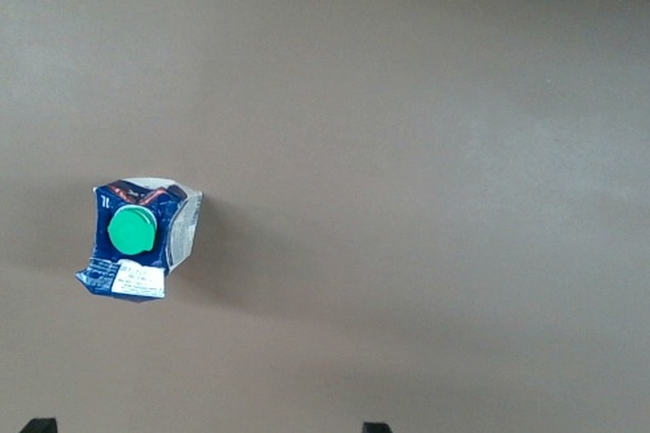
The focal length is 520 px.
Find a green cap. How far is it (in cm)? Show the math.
Location: (132, 229)
Edge pixels: (132, 205), (132, 254)
Apparent span = 254 - 205 = 49 px
True span ≈ 3.5 cm
Depth = focal length × true span / apparent span = 520 × 3.5 / 49 = 37.1 cm
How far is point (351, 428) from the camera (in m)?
0.597
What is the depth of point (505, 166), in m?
0.549
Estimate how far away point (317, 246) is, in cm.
56.0
